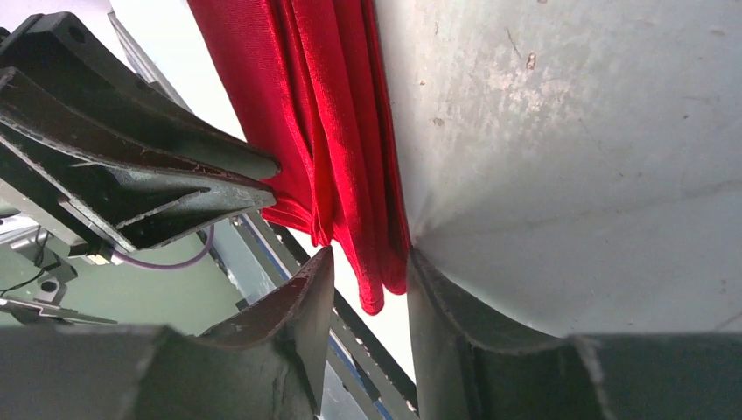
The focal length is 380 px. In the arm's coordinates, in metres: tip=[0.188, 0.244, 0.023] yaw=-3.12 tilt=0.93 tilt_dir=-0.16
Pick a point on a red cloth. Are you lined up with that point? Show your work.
Red cloth: pixel (292, 47)
Spot straight below the gripper: (370, 253)
Gap right in the image ≈ -0.058 m
Gap up in the image ≈ 0.061 m
Image right, in the arm's axes = (cos(yaw), sin(yaw)) = (cos(-3.12), sin(-3.12)) = (-1.000, -0.022)
Image up, in the arm's axes = (-sin(yaw), cos(yaw)) = (0.022, -1.000)
Move = gap right × image right + gap up × image up = -0.058 × (-1.000, -0.022) + 0.061 × (0.022, -1.000) = (0.059, -0.060) m
Target = tip + move = (0.188, 0.244) + (0.059, -0.060) = (0.247, 0.184) m
Length of the move = √(0.059² + (-0.060)²) = 0.084 m
Lined up (within 0.02 m)? 0.084 ≥ 0.02, so no
